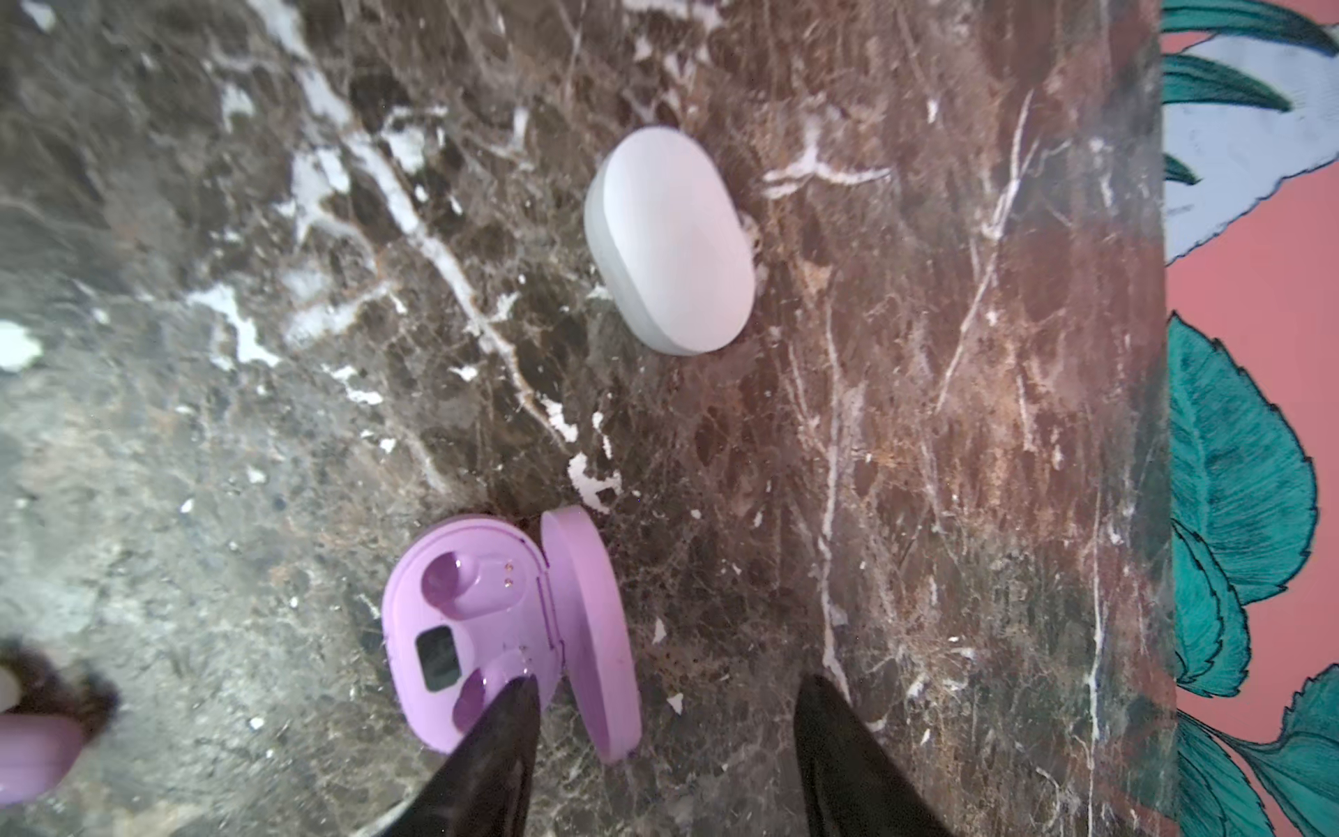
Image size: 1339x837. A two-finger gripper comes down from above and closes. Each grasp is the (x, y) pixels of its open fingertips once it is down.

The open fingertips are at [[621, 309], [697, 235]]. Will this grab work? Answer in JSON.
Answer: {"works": false, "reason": "too_narrow"}

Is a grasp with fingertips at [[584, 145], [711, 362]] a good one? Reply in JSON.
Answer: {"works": true}

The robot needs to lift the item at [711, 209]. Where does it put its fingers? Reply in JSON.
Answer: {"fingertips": [[526, 163], [754, 337]]}

